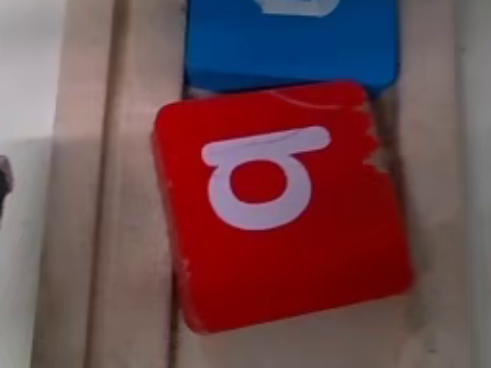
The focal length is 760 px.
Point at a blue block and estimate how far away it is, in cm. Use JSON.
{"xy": [292, 0], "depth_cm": 11.5}
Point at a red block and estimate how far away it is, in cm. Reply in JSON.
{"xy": [282, 211], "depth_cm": 10.0}
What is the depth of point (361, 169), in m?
0.10
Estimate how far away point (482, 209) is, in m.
0.12
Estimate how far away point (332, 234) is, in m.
0.10
